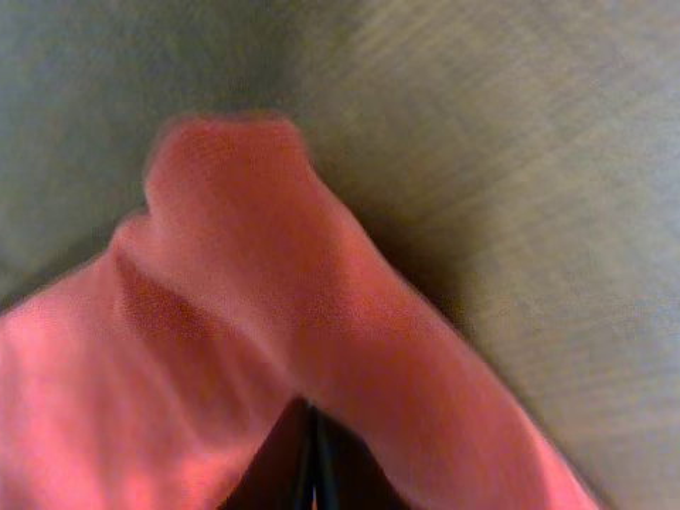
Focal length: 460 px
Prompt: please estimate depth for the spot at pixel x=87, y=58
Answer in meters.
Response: 0.101 meters.

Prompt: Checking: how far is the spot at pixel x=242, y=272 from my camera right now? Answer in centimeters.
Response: 10.0 centimeters.

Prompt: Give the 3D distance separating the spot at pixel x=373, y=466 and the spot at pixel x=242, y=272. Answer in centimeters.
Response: 5.1 centimeters.

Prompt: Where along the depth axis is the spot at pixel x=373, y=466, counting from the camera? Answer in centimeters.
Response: 6.5 centimeters.

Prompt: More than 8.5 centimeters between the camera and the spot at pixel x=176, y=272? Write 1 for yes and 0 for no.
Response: 1

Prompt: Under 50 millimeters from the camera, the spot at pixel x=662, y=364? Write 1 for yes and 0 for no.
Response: 0

